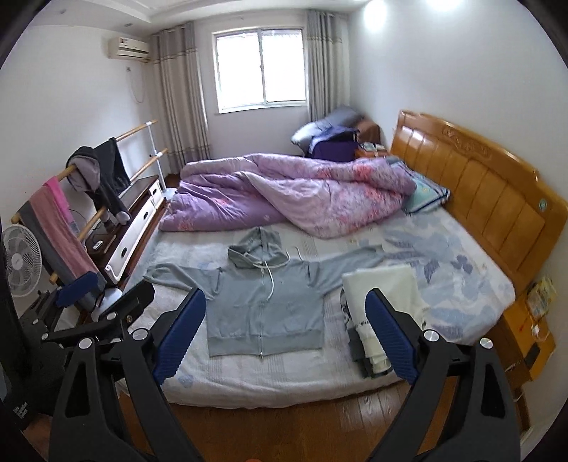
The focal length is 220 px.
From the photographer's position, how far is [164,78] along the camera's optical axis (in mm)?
2420

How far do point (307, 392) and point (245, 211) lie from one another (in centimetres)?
101.5

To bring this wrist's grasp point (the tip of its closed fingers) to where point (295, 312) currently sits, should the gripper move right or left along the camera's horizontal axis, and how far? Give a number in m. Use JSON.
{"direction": "right", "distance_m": 0.046}

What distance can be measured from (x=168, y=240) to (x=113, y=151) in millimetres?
1284

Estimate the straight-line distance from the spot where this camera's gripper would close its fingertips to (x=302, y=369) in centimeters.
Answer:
67.6

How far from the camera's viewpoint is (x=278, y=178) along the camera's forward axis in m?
1.655

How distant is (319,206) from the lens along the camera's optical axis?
4.132 feet

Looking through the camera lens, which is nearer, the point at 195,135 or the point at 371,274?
the point at 371,274

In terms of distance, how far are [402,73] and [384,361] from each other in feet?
8.431

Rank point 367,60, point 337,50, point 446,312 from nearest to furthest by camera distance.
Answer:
point 446,312
point 367,60
point 337,50

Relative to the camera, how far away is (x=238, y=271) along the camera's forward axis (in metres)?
1.008

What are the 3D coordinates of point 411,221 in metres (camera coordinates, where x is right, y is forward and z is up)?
(0.844, 1.273, 0.071)

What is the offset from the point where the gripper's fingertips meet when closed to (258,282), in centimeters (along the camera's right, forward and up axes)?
(-11.3, 82.6, -18.8)

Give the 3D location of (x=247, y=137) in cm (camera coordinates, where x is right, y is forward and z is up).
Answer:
(-58.8, 331.2, 154.2)

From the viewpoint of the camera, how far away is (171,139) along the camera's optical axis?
310.5cm

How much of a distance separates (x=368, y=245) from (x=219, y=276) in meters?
0.787

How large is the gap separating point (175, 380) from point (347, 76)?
4113 millimetres

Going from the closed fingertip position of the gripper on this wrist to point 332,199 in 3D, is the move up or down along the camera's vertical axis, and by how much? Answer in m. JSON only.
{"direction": "up", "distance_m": 0.228}

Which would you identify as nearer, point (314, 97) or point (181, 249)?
point (181, 249)

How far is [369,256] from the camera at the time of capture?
105.5cm

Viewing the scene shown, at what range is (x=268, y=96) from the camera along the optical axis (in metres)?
3.097

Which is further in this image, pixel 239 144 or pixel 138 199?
pixel 239 144

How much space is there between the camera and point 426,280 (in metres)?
0.895

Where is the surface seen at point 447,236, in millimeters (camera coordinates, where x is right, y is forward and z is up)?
(1050, 1116, -26)

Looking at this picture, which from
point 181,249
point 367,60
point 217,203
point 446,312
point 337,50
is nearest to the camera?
point 446,312

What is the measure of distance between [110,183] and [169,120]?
1.993 metres

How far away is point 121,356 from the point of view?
0.070m
